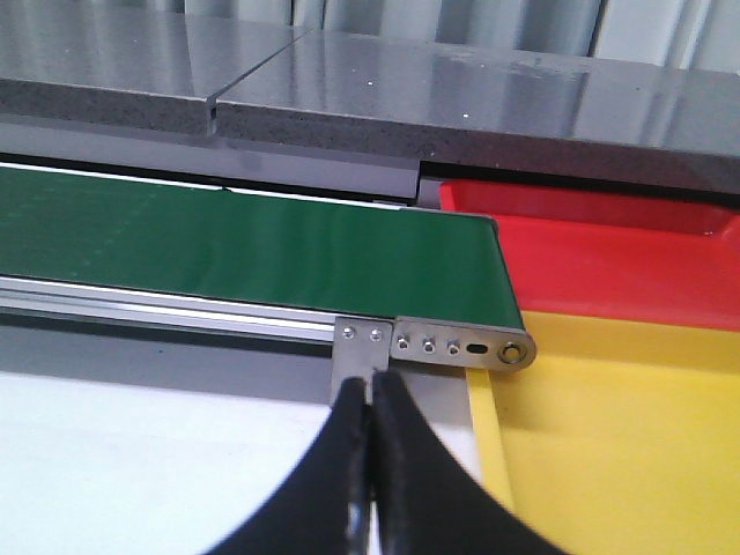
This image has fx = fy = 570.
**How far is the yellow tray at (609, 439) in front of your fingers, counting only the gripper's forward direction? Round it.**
7 in

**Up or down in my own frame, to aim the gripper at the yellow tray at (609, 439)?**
down

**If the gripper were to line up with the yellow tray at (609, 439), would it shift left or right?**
right

